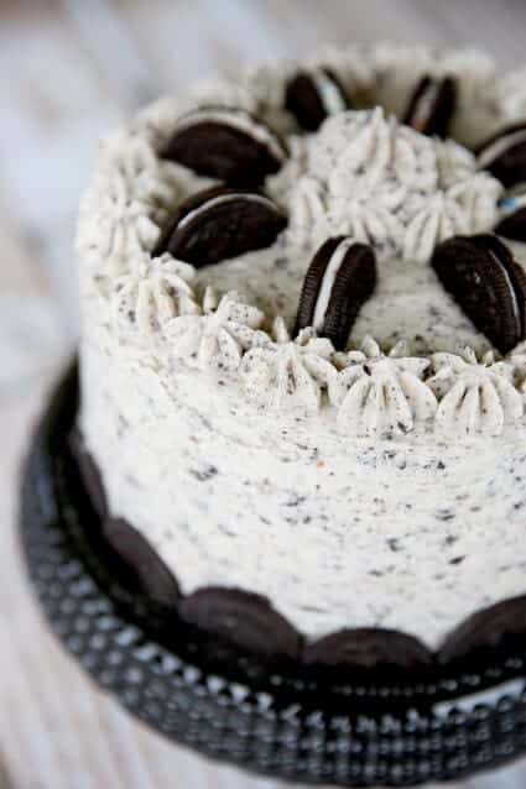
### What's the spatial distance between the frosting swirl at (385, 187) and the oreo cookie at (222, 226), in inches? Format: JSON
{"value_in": 2.4}

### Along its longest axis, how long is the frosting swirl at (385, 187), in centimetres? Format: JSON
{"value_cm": 7.9}

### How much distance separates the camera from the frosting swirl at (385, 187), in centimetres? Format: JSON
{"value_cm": 57.1}

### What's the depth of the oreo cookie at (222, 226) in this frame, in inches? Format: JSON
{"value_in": 22.0}

